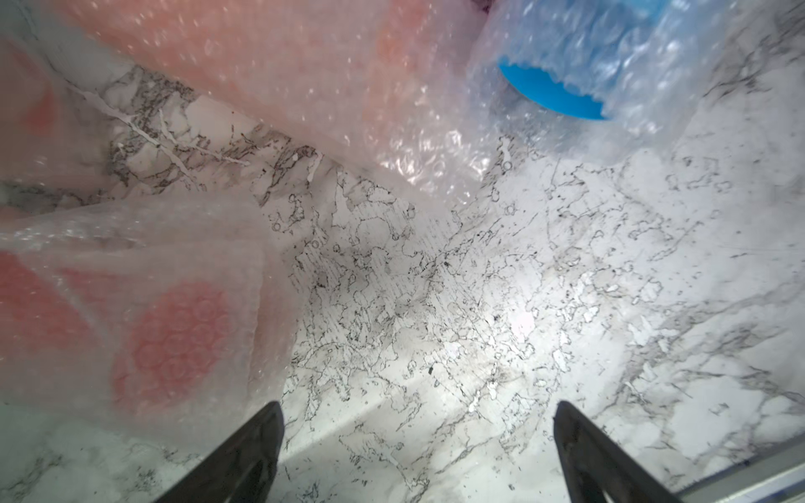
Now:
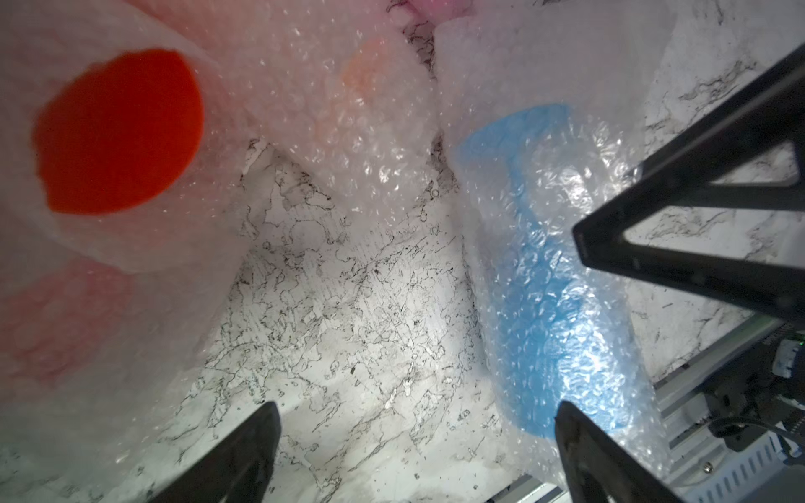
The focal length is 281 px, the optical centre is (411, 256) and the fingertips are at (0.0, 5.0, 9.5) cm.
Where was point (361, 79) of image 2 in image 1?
[399, 36]
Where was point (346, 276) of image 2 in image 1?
[414, 272]
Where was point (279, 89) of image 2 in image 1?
[317, 83]
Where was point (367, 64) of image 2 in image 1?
[401, 19]
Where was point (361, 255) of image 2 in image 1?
[428, 248]
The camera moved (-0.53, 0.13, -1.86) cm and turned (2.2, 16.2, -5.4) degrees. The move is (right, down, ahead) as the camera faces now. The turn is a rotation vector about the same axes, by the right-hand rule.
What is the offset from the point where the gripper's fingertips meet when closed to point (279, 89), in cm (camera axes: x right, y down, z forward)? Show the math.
Match in image 1: (317, 83)
Lens distortion: small
Corrected for the turn = (317, 83) rotated by (-2.2, -16.2, 5.4) degrees = (240, 62)
Parallax in x = 240 - 279 = -39 px
Pixels from centre = 240 - 411 = -171 px
Depth = (focal length * move right - pixels from centre * move ahead) / parallax = (281 * (-0.53) - (-171) * (-1.86)) / (-39) = (-148.93 - 318.06) / (-39) = -466.99 / (-39) = 12.0 cm
Right of the camera ~ -5.7 cm
Down from the camera ~ -6.7 cm
Offset = (right, down, depth) - fingertips = (-5.7, -6.7, 12.0) - (0.0, 5.0, 9.5) = (-5.7, -11.7, 2.5) cm
If I closed now, would that point be between the fingertips? no
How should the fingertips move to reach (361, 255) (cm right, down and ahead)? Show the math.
Match in image 1: (428, 248)
Lens distortion: small
Corrected for the turn = (428, 248) rotated by (-2.2, -16.2, 5.4) degrees = (348, 257)
Parallax in x = 348 - 361 = -13 px
Pixels from centre = 348 - 411 = -63 px
Depth = (focal length * move right - pixels from centre * move ahead) / parallax = (281 * (-0.53) - (-63) * (-1.86)) / (-13) = (-148.93 - 117.18) / (-13) = -266.11 / (-13) = 20.5 cm
Right of the camera = (x - centre x) * depth / focal length = (361 - 411) * 20.5 / 281 = -3.6 cm
Down from the camera = (y - centre y) * depth / focal length = (255 - 256) * 20.5 / 281 = -0.1 cm
Offset = (right, down, depth) - fingertips = (-3.6, -0.1, 20.5) - (0.0, 5.0, 9.5) = (-3.6, -5.1, 11.0) cm
If I closed now, would that point be between the fingertips? no
